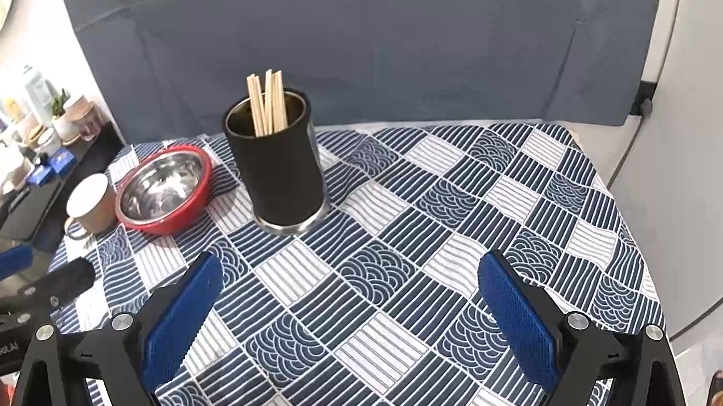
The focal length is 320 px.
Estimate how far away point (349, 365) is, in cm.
28.9
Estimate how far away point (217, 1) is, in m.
0.422
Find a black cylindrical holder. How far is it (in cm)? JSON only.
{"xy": [278, 165], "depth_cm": 35.4}
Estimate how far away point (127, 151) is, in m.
0.617
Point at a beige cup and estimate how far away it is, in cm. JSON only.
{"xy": [91, 205], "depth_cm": 40.3}
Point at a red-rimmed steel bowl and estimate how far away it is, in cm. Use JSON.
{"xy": [163, 195], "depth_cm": 47.6}
